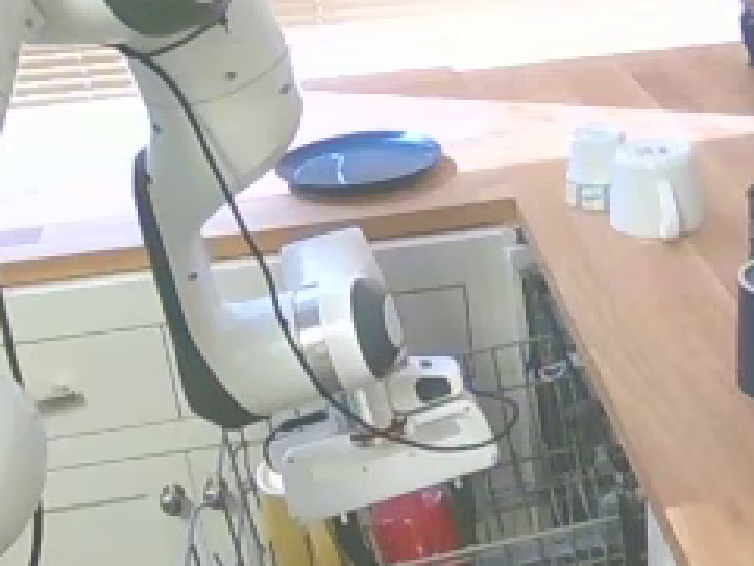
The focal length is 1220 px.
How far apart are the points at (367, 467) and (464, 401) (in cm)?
10.8
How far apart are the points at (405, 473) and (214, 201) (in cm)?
35.3
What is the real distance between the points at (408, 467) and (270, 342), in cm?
21.5
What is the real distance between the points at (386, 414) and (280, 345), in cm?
15.1
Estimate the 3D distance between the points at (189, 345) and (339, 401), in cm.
16.6
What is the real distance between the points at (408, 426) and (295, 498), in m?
0.121
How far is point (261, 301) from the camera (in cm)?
100.5
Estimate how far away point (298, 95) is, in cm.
88.0
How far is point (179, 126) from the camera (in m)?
0.851
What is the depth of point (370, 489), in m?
1.123
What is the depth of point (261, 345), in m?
0.977
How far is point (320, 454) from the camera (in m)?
1.114
